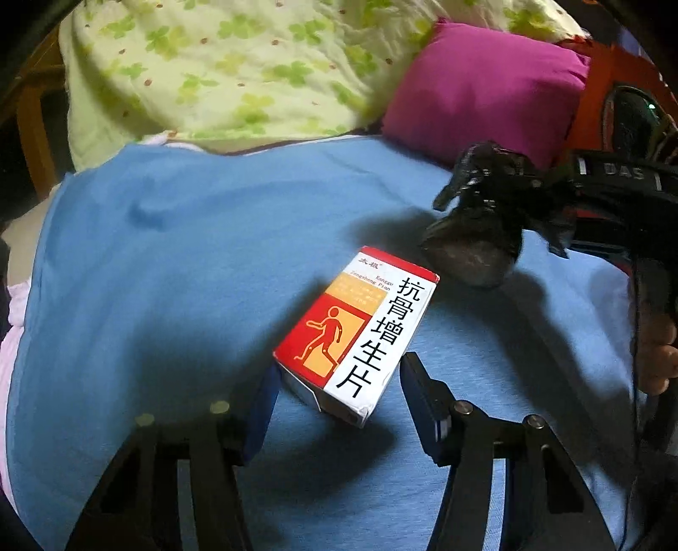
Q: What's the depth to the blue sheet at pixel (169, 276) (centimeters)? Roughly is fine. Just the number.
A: 20
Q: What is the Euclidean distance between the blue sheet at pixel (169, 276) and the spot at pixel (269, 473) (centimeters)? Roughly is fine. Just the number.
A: 18
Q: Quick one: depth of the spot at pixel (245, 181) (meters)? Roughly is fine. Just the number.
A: 0.31
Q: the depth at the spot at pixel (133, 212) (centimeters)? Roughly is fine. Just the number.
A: 25
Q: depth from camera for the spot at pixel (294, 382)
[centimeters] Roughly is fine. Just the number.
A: 11
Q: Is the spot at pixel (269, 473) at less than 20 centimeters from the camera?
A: Yep
